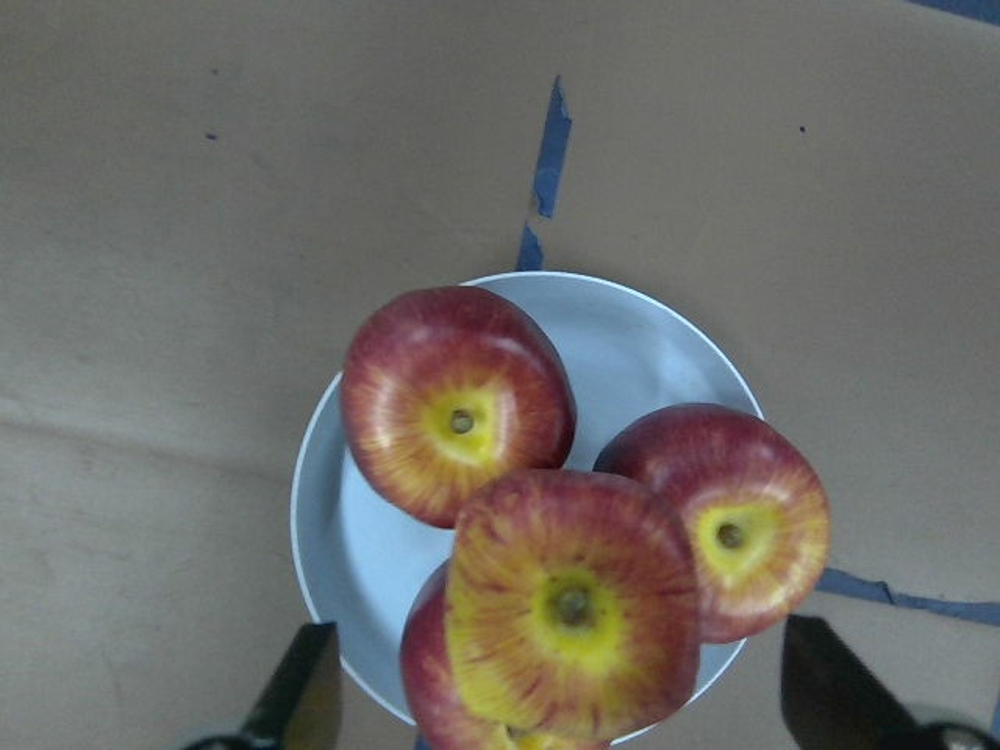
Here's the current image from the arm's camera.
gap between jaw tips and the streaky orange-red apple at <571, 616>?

6 millimeters

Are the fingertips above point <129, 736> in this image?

yes

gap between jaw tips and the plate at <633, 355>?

142 millimeters

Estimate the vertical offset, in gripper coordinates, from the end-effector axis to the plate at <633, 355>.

53 millimeters up

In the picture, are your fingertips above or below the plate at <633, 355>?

below

